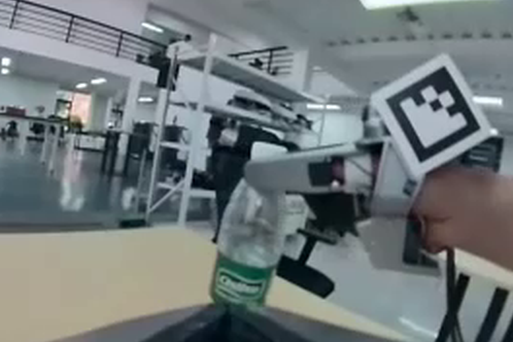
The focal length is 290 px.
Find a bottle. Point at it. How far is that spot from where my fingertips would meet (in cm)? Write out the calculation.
Where the fingertips would meet: pixel (238, 301), depth ≈ 11.0 cm
Bottle: pixel (249, 255), depth ≈ 26.1 cm
Ahead = object depth - fingertip depth = 26.1 - 11.0 = 15.1 cm
Right of the fingertips ≈ 2.1 cm
Down from the fingertips ≈ 2.8 cm
Straight-line distance = √(ahead² + right² + down²) = √(15.1² + 2.1² + 2.8²) = 15.5 cm
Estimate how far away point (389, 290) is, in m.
2.422
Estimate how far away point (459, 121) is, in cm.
17.0
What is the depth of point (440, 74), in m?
0.176
